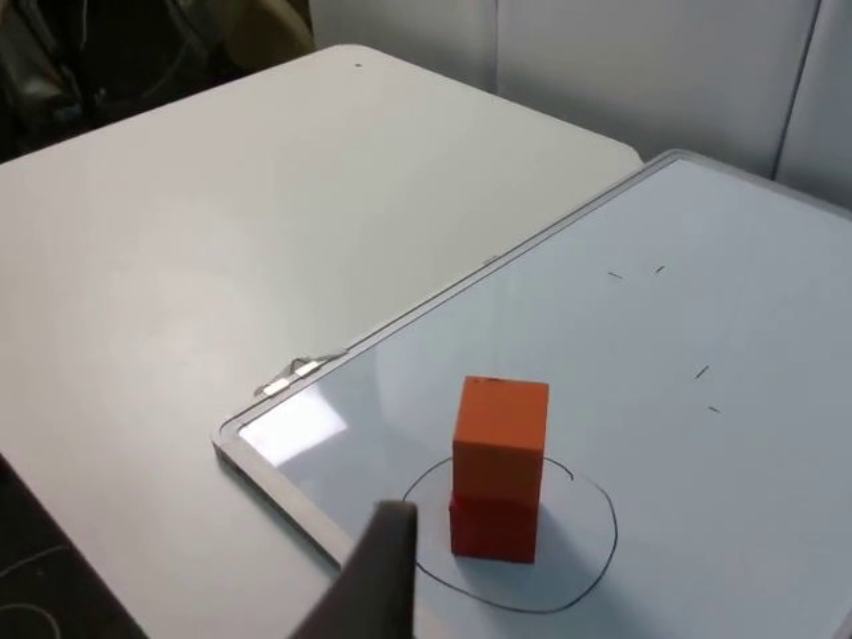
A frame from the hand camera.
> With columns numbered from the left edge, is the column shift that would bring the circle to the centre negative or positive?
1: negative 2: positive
1
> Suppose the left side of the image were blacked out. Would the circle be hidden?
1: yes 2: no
2
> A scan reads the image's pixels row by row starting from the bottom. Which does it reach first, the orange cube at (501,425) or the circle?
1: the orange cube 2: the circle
2
